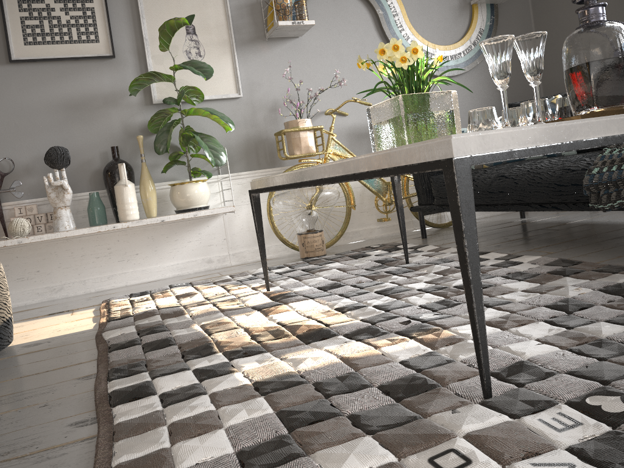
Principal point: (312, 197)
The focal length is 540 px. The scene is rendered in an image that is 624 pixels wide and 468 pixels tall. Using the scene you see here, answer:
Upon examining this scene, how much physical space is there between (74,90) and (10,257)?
104cm

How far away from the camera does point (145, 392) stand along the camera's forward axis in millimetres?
1274

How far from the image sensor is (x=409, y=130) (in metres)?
1.62

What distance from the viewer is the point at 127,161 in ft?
11.0

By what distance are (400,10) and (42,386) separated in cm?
347

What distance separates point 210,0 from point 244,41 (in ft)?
1.10

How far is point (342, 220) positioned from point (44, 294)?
6.40ft

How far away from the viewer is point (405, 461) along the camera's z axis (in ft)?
2.63

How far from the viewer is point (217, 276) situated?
10.2ft

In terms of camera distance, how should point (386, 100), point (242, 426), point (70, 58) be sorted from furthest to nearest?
point (70, 58)
point (386, 100)
point (242, 426)

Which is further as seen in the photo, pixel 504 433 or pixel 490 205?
pixel 490 205

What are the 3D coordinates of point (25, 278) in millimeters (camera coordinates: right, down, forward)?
(-1658, 472, 3117)

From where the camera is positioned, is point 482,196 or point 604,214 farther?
point 604,214

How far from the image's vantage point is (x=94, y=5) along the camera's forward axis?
327 centimetres

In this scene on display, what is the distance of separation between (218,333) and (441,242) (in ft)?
6.08

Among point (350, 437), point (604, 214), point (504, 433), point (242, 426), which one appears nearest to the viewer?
point (504, 433)

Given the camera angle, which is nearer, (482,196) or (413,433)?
(413,433)

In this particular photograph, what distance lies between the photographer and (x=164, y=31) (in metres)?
3.17

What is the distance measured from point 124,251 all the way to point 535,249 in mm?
2341

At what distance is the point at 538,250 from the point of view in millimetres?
2502

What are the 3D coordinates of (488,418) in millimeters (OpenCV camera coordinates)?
(291, 366, 890)

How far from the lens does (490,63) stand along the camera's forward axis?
4.22 feet

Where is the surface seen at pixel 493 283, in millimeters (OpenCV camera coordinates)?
(639, 302, 1893)
